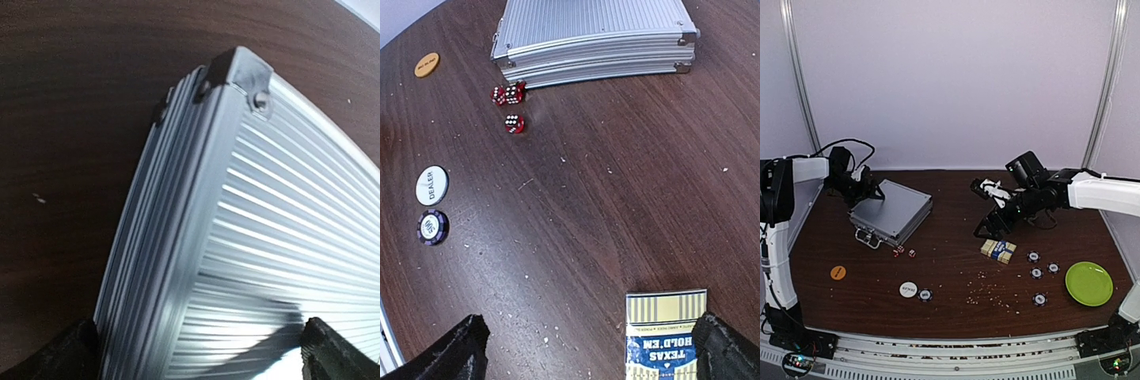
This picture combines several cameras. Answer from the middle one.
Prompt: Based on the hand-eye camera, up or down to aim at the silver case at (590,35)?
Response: Up.

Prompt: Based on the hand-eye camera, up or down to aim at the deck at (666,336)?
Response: Down.

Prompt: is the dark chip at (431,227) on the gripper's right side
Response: No.

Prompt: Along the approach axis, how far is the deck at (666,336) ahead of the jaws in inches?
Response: 2.3 inches.

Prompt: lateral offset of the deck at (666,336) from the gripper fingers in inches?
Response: 2.4 inches to the right.

